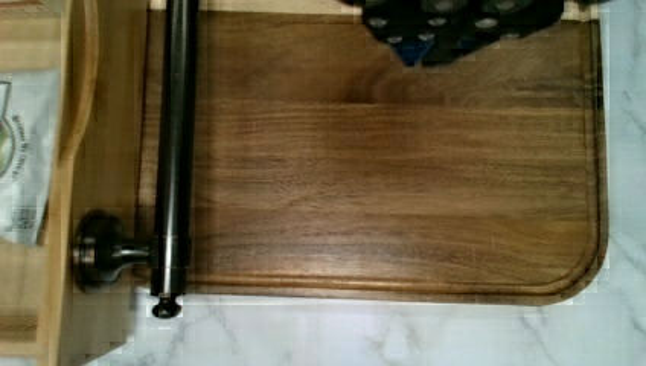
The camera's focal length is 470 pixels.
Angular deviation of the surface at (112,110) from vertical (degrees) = 3
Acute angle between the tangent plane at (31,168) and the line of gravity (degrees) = 64
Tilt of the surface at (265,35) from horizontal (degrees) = 0
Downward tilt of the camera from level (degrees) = 84
